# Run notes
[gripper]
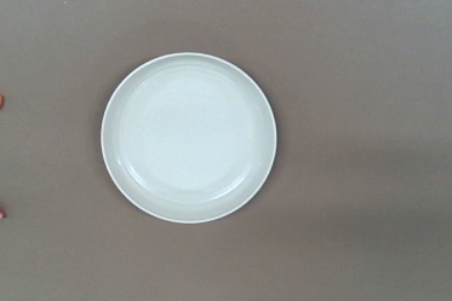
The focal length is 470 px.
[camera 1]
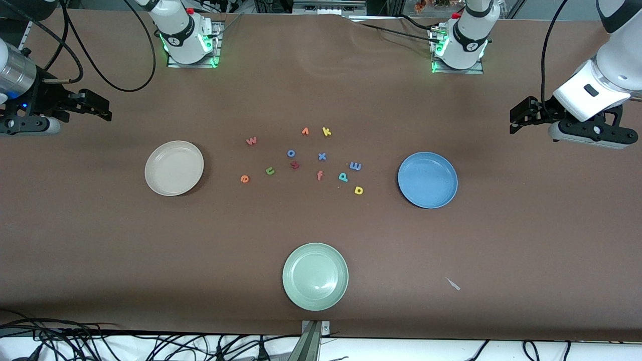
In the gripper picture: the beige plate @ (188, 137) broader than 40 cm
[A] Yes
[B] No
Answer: B
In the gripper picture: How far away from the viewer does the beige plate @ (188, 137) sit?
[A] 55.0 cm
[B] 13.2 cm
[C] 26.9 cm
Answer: A
